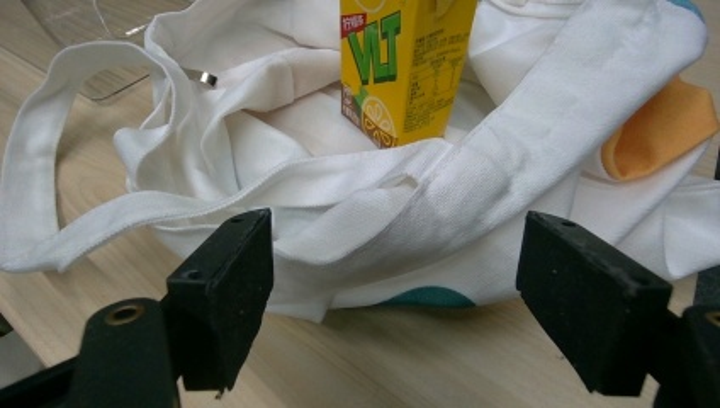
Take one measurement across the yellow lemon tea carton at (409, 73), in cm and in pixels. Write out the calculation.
True size ≈ 7.5 cm
Edges: (340, 73), (461, 73)
Size in the image = 461 − 340 = 121 px
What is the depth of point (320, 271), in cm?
12.2
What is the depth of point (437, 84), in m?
0.20
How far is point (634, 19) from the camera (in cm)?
15.0
